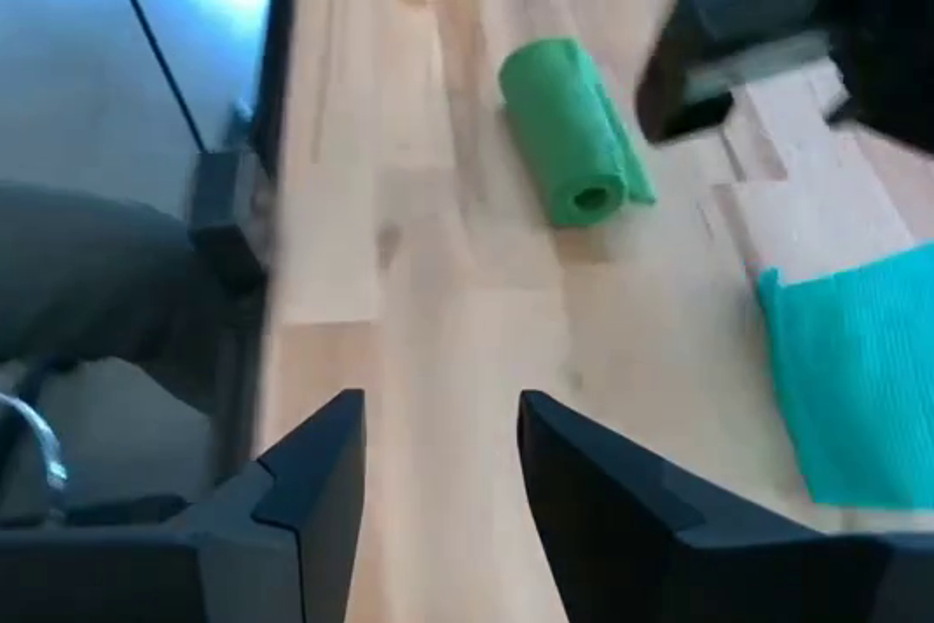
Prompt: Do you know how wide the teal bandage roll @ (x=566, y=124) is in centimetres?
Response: ~5.2 cm

